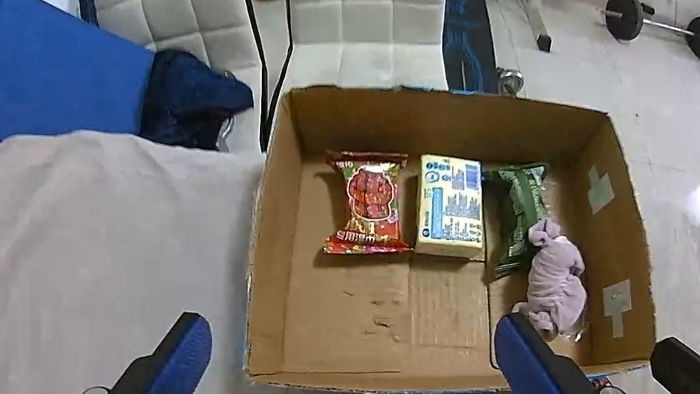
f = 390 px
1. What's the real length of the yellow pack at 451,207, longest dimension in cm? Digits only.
9.7
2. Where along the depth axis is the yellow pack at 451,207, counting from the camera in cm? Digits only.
35.7
